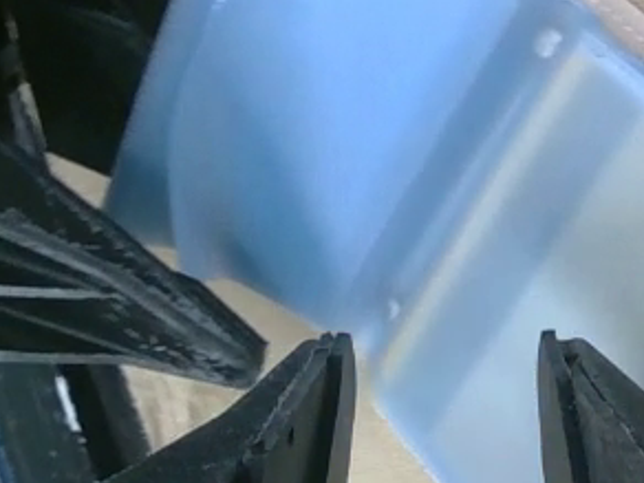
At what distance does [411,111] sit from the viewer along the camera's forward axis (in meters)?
0.183

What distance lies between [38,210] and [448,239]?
3.04 inches

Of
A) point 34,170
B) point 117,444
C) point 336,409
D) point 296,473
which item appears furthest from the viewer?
point 117,444

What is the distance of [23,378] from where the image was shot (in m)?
0.367

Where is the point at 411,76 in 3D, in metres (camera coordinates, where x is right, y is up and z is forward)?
(0.017, 0.032, 0.180)

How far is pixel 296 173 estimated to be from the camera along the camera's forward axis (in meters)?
0.201

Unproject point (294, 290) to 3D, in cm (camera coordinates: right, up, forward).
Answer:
(-0.5, -1.0, 22.0)

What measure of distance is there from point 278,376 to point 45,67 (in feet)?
0.402

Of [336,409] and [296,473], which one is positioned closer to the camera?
[296,473]

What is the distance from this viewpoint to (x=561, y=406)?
130 mm

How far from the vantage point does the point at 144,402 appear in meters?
0.314

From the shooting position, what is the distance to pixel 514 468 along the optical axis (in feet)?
0.627

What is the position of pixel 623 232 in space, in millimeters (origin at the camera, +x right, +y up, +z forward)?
(53, 1, 164)

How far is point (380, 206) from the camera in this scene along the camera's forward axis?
196 mm

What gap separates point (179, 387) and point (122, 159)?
105mm

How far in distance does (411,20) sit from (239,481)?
0.356 feet

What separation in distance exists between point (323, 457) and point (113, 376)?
213mm

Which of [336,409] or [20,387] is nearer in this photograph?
[336,409]

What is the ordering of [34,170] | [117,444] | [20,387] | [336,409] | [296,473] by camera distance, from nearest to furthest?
[296,473] < [336,409] < [34,170] < [117,444] < [20,387]

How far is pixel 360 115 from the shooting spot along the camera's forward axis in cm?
18.8

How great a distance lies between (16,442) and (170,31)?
9.05 inches

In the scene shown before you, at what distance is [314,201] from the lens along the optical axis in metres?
0.202

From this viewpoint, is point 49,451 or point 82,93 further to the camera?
point 49,451
